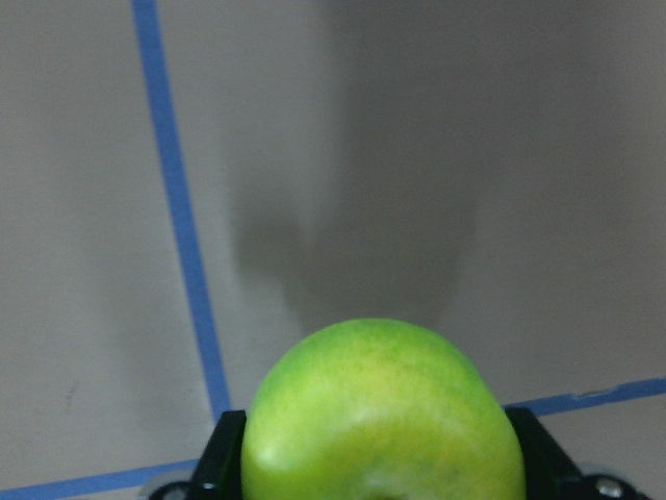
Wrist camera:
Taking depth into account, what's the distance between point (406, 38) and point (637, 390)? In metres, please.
0.213
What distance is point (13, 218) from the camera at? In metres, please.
0.217
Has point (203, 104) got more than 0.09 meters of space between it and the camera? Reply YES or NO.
YES
